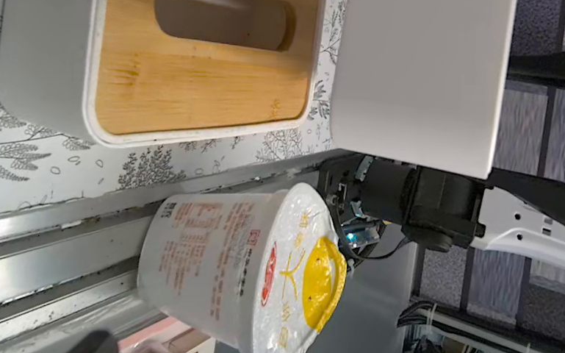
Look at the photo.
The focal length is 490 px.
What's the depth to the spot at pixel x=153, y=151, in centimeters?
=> Around 32.0 centimeters
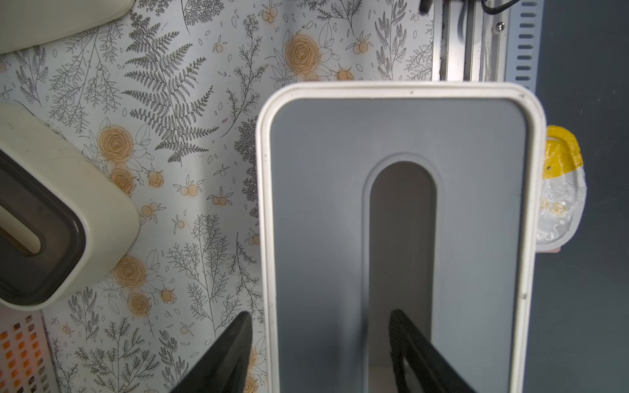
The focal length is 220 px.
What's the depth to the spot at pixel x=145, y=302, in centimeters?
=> Around 28.0 centimeters
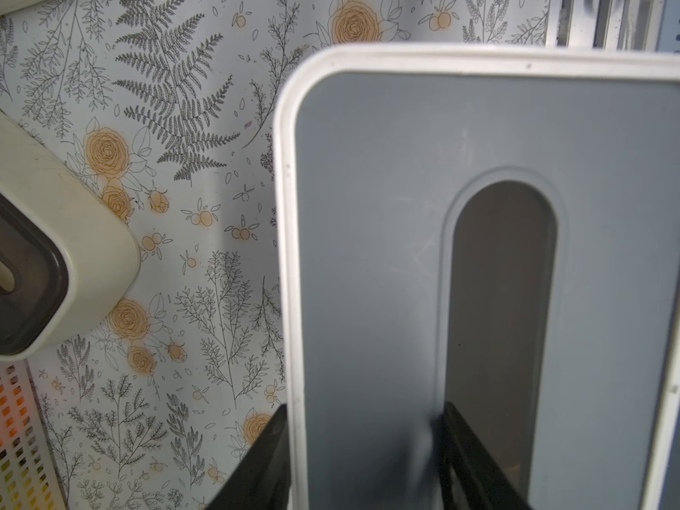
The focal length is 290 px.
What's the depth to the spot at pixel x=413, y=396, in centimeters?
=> Around 7.9 centimeters
